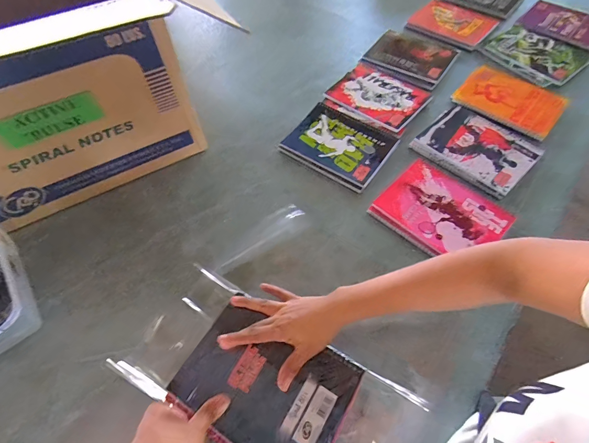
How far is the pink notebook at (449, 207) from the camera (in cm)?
56.0
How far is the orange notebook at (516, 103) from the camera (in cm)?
71.3
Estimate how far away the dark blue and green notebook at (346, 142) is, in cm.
64.9
